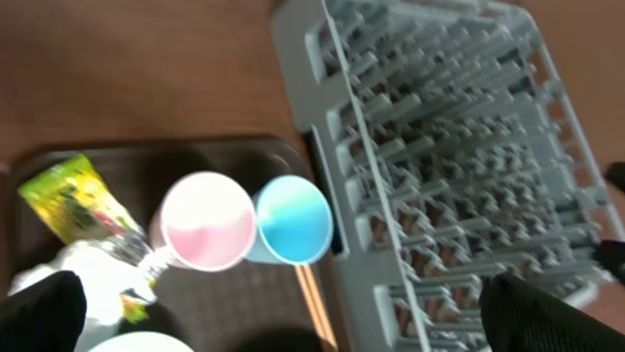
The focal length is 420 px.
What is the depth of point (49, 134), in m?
0.369
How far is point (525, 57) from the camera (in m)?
0.729
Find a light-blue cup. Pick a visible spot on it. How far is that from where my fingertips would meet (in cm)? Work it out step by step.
Where the fingertips would meet: pixel (282, 295), depth ≈ 9.5 cm
Light-blue cup: pixel (291, 203), depth ≈ 39.9 cm
Ahead = object depth − fingertip depth = 39.9 − 9.5 = 30.4 cm
Right of the fingertips ≈ 0.5 cm
Down from the fingertips ≈ 2.0 cm
Distance = √(ahead² + right² + down²) = √(30.4² + 0.5² + 2.0²) = 30.5 cm
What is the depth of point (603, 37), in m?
0.822
